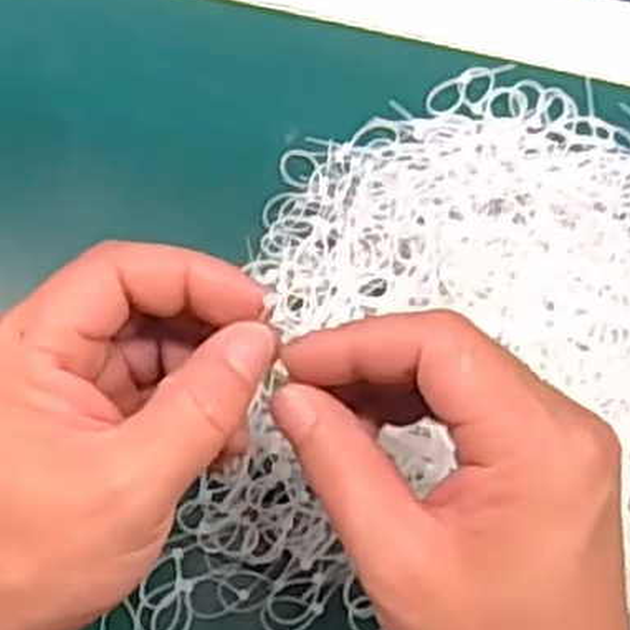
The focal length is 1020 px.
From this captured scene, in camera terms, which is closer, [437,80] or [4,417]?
[4,417]

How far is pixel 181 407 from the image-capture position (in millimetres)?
274

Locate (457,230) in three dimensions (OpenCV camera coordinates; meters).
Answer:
(0.055, -0.033, 0.411)

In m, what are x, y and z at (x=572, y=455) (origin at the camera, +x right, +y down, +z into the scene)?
(0.063, 0.035, 0.260)

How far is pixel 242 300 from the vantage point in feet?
0.947

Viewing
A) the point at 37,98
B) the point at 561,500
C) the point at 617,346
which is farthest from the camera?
the point at 37,98

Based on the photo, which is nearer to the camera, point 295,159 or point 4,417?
point 4,417

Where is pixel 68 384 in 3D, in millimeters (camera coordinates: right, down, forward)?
(-67, 19, 272)

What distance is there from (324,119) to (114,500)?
9.17 inches

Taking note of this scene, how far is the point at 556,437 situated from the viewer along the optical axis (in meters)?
0.260

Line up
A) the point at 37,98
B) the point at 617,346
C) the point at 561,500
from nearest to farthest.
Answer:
the point at 561,500, the point at 617,346, the point at 37,98

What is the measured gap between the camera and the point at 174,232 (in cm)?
42.6

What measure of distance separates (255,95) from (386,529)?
245 millimetres

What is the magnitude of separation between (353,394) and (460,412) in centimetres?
4.7

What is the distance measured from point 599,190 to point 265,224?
0.447 feet

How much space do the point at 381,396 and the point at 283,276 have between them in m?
0.121

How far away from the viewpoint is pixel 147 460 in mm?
268

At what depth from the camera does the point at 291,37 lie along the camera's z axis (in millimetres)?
471

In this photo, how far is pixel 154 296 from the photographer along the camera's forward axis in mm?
284

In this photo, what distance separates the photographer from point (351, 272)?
1.350 ft

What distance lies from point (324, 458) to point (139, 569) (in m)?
0.059

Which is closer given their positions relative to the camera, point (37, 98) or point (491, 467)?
point (491, 467)

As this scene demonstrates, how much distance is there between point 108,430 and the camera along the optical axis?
271 millimetres
